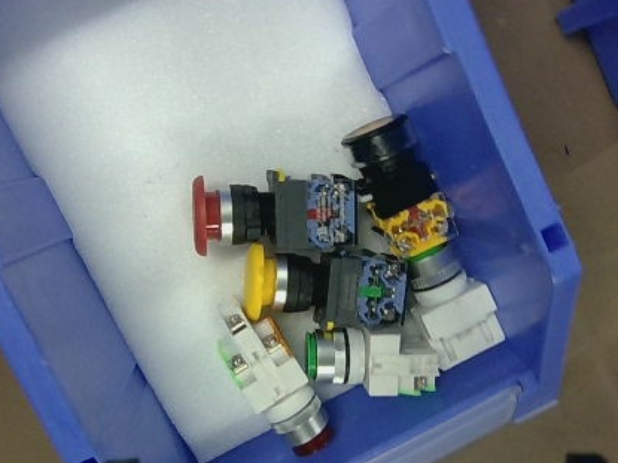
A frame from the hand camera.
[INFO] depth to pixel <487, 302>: 33.5 cm.
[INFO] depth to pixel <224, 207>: 31.9 cm.
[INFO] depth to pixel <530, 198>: 25.8 cm.
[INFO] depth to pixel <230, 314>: 32.5 cm.
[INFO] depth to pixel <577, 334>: 40.3 cm.
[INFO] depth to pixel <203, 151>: 34.2 cm.
